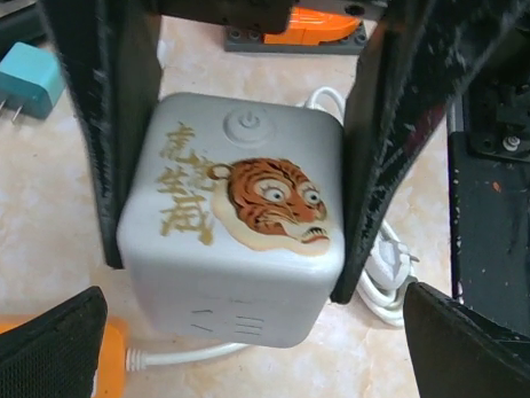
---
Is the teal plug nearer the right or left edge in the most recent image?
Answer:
left
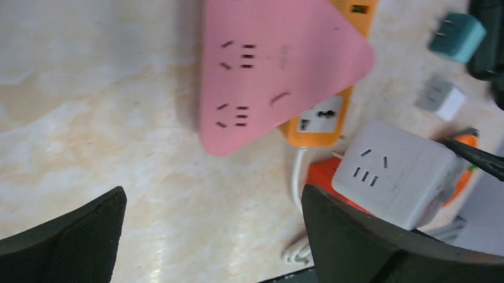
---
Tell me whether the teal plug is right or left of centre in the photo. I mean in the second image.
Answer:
right
